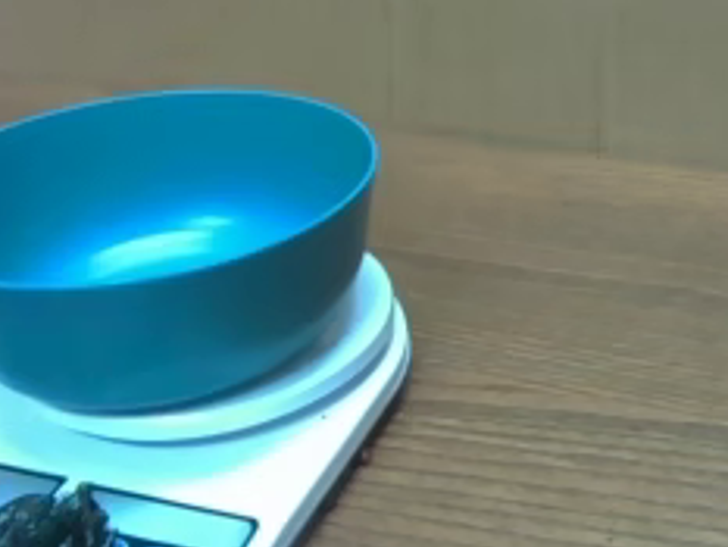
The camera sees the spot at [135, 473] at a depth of 37.5 cm.
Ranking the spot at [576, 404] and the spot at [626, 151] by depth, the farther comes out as the spot at [626, 151].
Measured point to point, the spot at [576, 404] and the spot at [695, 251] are 14.6 cm apart.
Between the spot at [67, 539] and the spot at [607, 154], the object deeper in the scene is the spot at [607, 154].
